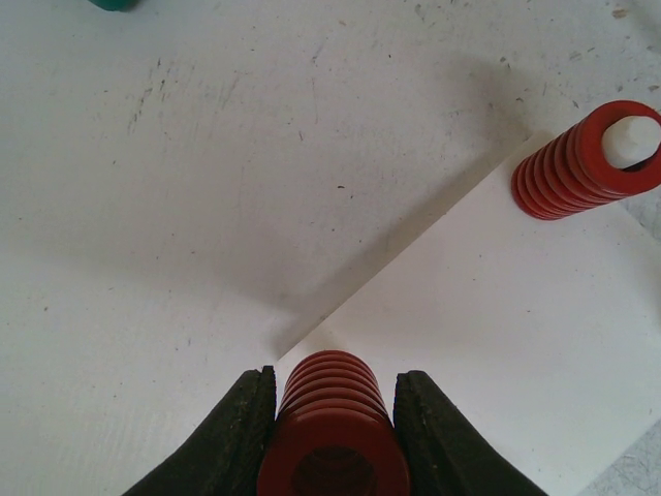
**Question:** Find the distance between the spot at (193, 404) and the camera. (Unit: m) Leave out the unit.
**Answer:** 0.181

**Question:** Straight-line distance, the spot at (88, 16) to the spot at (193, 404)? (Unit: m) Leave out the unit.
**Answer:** 0.200

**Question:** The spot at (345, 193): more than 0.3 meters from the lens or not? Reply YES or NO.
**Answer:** NO.

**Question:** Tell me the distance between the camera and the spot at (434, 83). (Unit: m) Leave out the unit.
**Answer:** 0.193

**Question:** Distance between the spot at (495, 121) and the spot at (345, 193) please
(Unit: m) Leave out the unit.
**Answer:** 0.079

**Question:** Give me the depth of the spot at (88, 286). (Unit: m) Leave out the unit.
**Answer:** 0.188

